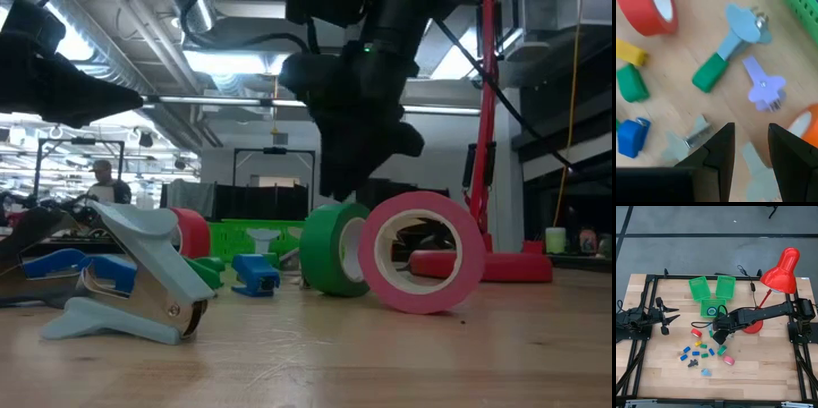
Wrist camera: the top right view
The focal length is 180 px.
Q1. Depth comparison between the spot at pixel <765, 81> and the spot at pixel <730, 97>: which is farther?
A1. The spot at pixel <730, 97>.

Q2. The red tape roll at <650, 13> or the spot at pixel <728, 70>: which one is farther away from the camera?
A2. The spot at pixel <728, 70>.

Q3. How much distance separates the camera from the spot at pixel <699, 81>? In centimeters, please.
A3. About 17.2 centimetres.

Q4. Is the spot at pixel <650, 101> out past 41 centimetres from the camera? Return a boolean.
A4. False

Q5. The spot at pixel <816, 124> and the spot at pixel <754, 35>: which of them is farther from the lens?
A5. The spot at pixel <754, 35>.

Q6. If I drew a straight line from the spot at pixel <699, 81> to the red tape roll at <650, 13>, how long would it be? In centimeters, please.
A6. About 6.7 centimetres.

